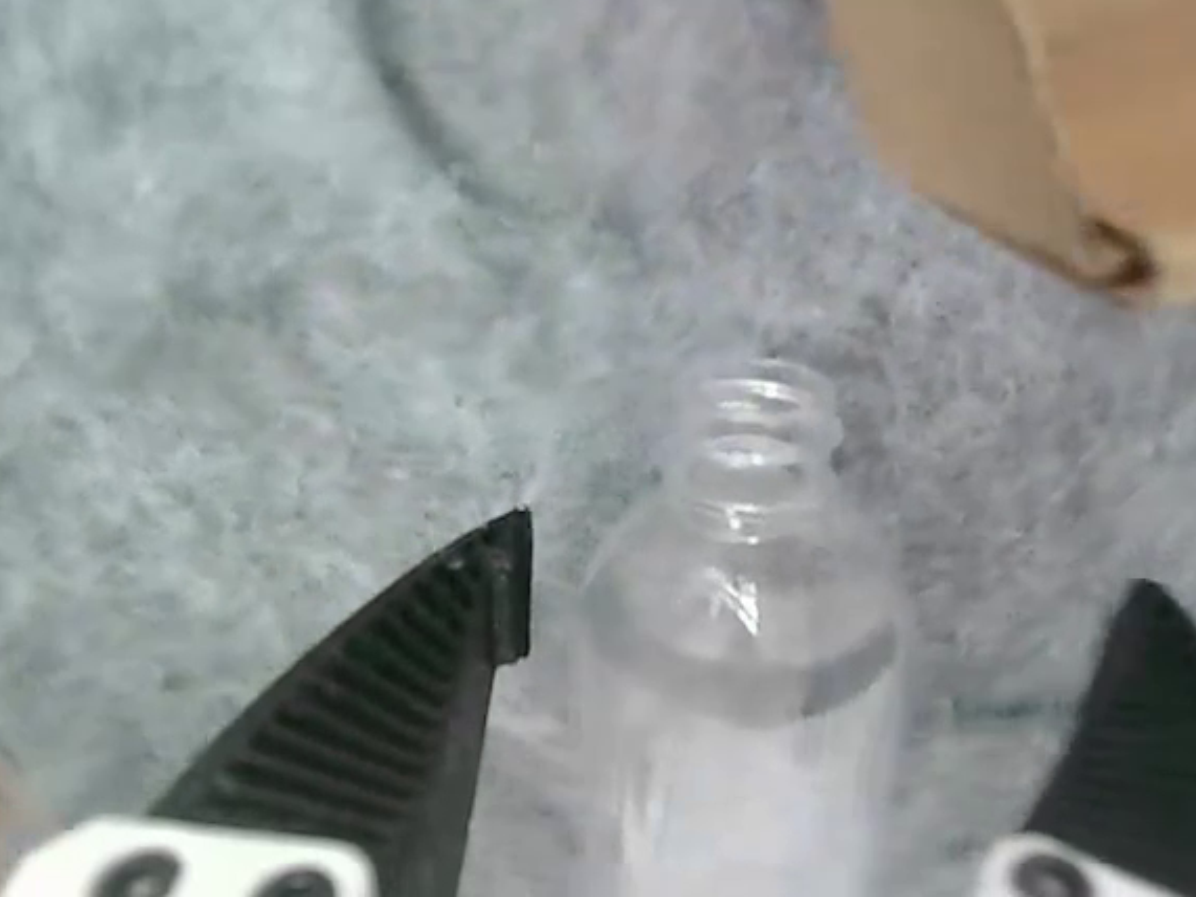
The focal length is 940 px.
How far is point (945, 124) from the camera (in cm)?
9.0
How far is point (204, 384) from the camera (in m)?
0.129
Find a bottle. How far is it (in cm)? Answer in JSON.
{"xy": [742, 623], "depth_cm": 13.4}
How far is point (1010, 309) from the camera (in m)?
0.133
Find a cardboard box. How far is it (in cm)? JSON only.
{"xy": [993, 26], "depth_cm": 7.1}
